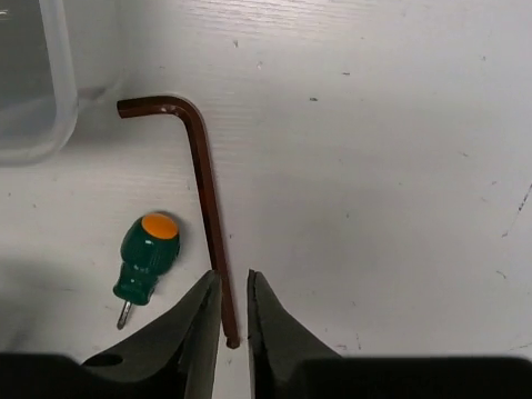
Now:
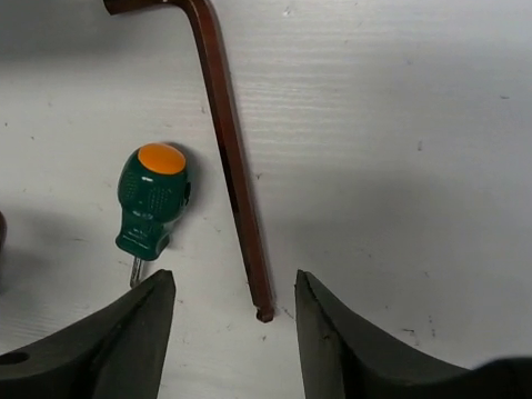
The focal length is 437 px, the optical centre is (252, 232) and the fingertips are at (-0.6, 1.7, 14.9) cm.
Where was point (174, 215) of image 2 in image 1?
[167, 268]
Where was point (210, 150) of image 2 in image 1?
[192, 217]
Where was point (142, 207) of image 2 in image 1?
[142, 263]
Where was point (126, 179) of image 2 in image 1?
[130, 242]
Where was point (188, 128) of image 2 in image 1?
[175, 200]
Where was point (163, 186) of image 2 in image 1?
[161, 247]
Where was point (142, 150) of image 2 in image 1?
[145, 220]
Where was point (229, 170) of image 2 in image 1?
[210, 233]
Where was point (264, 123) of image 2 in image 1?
[237, 198]
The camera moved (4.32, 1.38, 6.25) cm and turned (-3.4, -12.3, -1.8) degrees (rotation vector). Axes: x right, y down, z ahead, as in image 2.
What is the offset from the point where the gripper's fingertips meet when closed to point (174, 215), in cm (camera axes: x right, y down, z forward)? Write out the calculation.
Same point in image 1: (167, 268)
Lens distortion: small
Without the rotation = (167, 268) rotated by (3.4, 12.3, 1.8) degrees = (261, 240)
Shift in x = 261 - 174 = 87 px
Pixels from centre = 261 - 252 = 9 px
Depth = (focal length * move right - pixels from centre * move ahead) / shift = (437 * 4.32 - 9 * 6.25) / 87 = (1887.84 - 56.25) / 87 = 1831.59 / 87 = 21.1 cm
Right of the camera = (x - centre x) * depth / focal length = (174 - 252) * 21.1 / 437 = -3.8 cm
Down from the camera = (y - centre y) * depth / focal length = (215 - 232) * 21.1 / 437 = -0.8 cm
Offset = (right, down, depth) - fingertips = (-3.8, -0.8, 21.1) - (-0.6, 1.7, 14.9) = (-3.2, -2.5, 6.2) cm
Would the fingertips close on that exact spot? no
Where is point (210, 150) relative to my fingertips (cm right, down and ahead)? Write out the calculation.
Same point in image 1: (192, 217)
Lens distortion: small
Without the rotation = (192, 217) rotated by (3.4, 12.3, 1.8) degrees = (287, 191)
Shift in x = 287 - 210 = 77 px
Pixels from centre = 287 - 252 = 35 px
Depth = (focal length * move right - pixels from centre * move ahead) / shift = (437 * 4.32 - 35 * 6.25) / 77 = (1887.84 - 218.75) / 77 = 1669.09 / 77 = 21.7 cm
Right of the camera = (x - centre x) * depth / focal length = (210 - 252) * 21.7 / 437 = -2.1 cm
Down from the camera = (y - centre y) * depth / focal length = (150 - 232) * 21.7 / 437 = -4.1 cm
Offset = (right, down, depth) - fingertips = (-2.1, -4.1, 21.7) - (-0.6, 1.7, 14.9) = (-1.5, -5.8, 6.8) cm
Would the fingertips close on that exact spot? no
